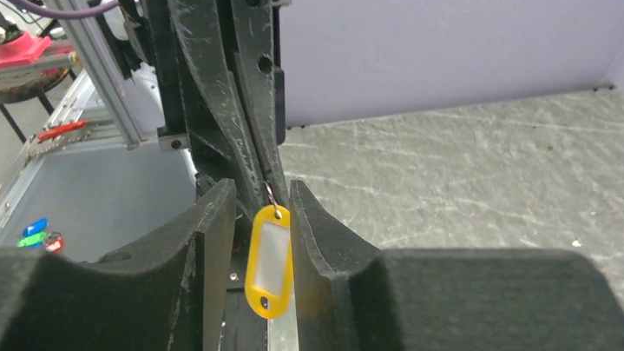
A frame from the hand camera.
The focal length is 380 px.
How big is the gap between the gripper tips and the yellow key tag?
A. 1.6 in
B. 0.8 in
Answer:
A
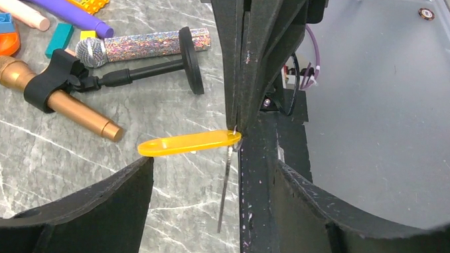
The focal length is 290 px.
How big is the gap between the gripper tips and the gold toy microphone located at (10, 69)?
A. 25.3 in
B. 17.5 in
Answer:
B
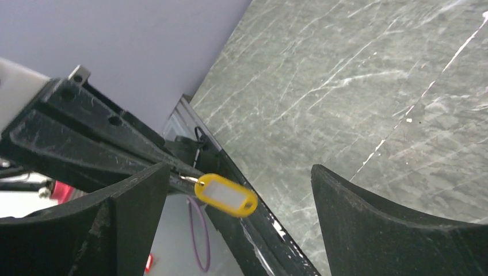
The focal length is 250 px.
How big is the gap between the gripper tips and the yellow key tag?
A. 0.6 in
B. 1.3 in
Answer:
B
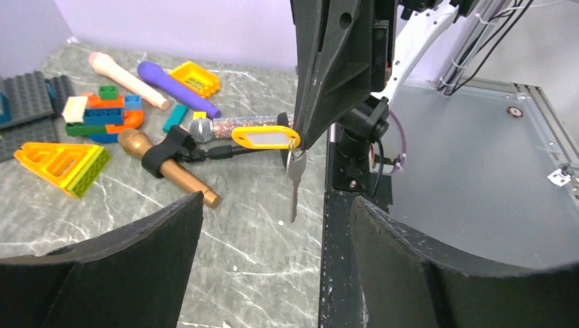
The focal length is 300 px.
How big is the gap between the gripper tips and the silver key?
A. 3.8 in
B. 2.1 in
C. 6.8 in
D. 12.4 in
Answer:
B
